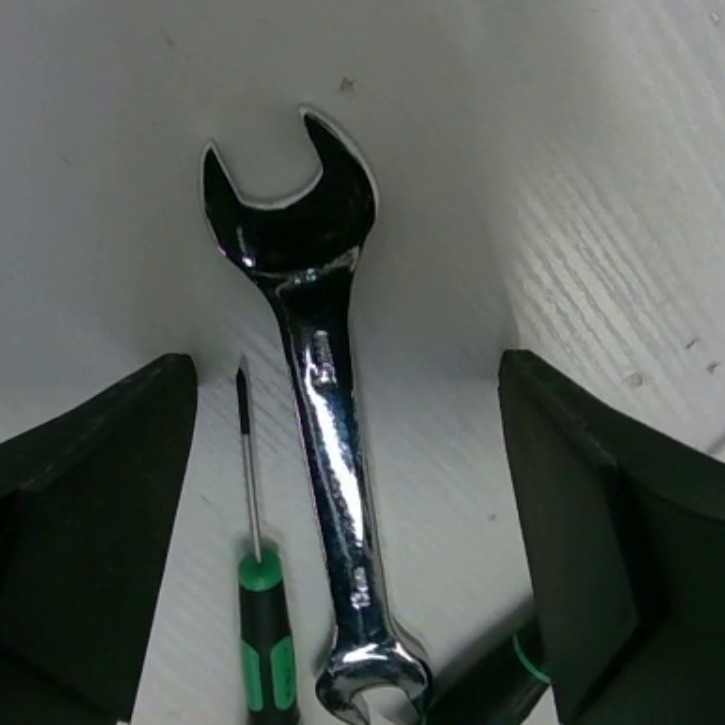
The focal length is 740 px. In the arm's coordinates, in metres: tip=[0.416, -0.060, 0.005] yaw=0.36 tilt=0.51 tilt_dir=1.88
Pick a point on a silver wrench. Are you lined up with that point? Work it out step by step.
Silver wrench: at (325, 425)
Going straight down, the gripper lands at: (344, 365)
Error right in the image ≈ -0.004 m
Error up in the image ≈ -0.013 m
Image right, in the arm's axes = (cos(yaw), sin(yaw)) = (cos(0.36), sin(0.36)) = (0.936, 0.352)
Image up, in the arm's axes = (-sin(yaw), cos(yaw)) = (-0.352, 0.936)
Move = error right × image right + error up × image up = -0.004 × (0.936, 0.352) + (-0.013) × (-0.352, 0.936) = (0.001, -0.014) m
Target = tip + move = (0.416, -0.060) + (0.001, -0.014) = (0.417, -0.074) m
Distance to move = √(0.001² + (-0.014)²) = 0.014 m
Lined up (within 0.02 m)? 0.014 < 0.02, so yes
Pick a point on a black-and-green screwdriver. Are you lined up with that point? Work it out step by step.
Black-and-green screwdriver: at (260, 622)
Going straight down, the gripper lands at: (344, 365)
Error right in the image ≈ -0.020 m
Error up in the image ≈ -0.061 m
Image right, in the arm's axes = (cos(yaw), sin(yaw)) = (cos(0.36), sin(0.36)) = (0.936, 0.352)
Image up, in the arm's axes = (-sin(yaw), cos(yaw)) = (-0.352, 0.936)
Move = error right × image right + error up × image up = -0.020 × (0.936, 0.352) + (-0.061) × (-0.352, 0.936) = (0.003, -0.064) m
Target = tip + move = (0.416, -0.060) + (0.003, -0.064) = (0.419, -0.124) m
Distance to move = √(0.003² + (-0.064)²) = 0.064 m
Lined up (within 0.02 m)? 0.064 ≥ 0.02, so no
